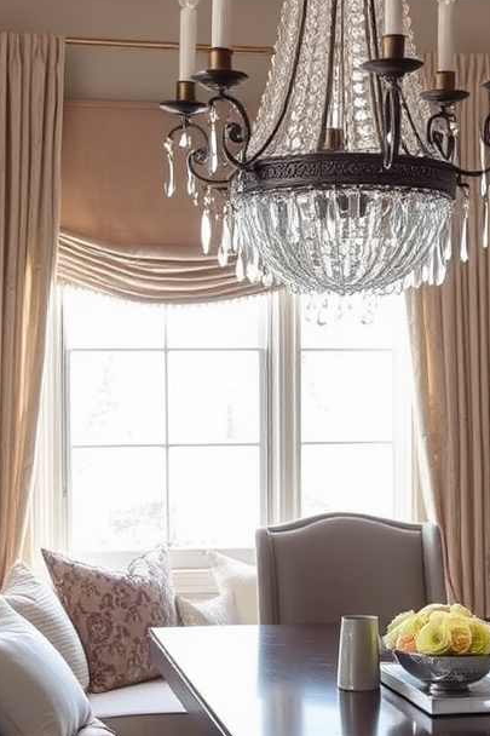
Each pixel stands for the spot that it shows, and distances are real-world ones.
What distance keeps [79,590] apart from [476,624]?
204 cm

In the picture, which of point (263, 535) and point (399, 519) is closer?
point (263, 535)

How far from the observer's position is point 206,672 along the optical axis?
119 inches

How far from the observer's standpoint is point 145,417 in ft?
16.3

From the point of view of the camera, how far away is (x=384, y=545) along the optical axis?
416cm

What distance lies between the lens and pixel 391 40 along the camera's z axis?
7.32 ft

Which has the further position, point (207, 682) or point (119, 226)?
point (119, 226)

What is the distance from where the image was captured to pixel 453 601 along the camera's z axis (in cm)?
486

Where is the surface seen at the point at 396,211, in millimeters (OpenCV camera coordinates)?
(304, -311, 2775)

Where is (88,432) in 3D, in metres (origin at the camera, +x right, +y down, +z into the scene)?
(-0.56, 0.24, 4.92)

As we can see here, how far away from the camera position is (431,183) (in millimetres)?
2710

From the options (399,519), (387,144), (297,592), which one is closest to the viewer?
(387,144)

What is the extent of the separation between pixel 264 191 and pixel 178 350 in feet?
7.52

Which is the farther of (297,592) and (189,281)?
(189,281)

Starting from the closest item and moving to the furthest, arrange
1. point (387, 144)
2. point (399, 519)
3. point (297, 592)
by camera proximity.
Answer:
point (387, 144), point (297, 592), point (399, 519)

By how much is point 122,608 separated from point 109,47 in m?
1.96

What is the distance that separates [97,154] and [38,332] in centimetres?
66

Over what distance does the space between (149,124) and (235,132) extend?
2085 millimetres

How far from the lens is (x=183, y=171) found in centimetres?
493

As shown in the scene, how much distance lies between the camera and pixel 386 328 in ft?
16.9

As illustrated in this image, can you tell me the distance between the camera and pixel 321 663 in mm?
3141

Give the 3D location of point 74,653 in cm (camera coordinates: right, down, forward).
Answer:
(-53, 88, 415)

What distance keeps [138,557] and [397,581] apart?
3.48 feet
